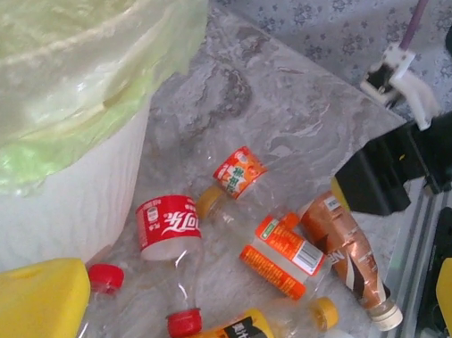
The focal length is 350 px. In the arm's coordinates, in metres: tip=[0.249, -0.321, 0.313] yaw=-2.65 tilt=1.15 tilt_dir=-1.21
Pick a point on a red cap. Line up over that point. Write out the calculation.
Red cap: at (184, 324)
Going straight down, the gripper lands: below the image
Offset right in the image: about 0.002 m
Offset up in the image: about 0.041 m
Image right, in the arm's axes = (cos(yaw), sin(yaw)) = (cos(-2.65), sin(-2.65)) = (-0.882, -0.472)
Image up, in the arm's axes = (-sin(yaw), cos(yaw)) = (0.472, -0.882)
Move = offset right * image right + offset up * image up = 0.002 * (-0.882, -0.472) + 0.041 * (0.472, -0.882) = (0.018, -0.037) m
Target = tip + move = (0.249, -0.321) + (0.018, -0.037) = (0.267, -0.358) m
Distance to move = sqrt(0.018^2 + (-0.037)^2) = 0.041 m
Lined up before moving (within 0.02 m)? 0.041 >= 0.02, so no
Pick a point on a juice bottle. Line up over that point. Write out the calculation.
Juice bottle: at (265, 244)
Going straight down, the gripper lands: below the image
Offset right in the image: about 0.073 m
Offset up in the image: about 0.119 m
Image right, in the arm's axes = (cos(yaw), sin(yaw)) = (cos(-2.65), sin(-2.65)) = (-0.882, -0.472)
Image up, in the arm's axes = (-sin(yaw), cos(yaw)) = (0.472, -0.882)
Move = offset right * image right + offset up * image up = 0.073 * (-0.882, -0.472) + 0.119 * (0.472, -0.882) = (-0.008, -0.139) m
Target = tip + move = (0.249, -0.321) + (-0.008, -0.139) = (0.241, -0.460) m
Distance to move = sqrt((-0.008)^2 + (-0.139)^2) = 0.139 m
Lined up before moving (within 0.02 m)? 0.139 >= 0.02, so no
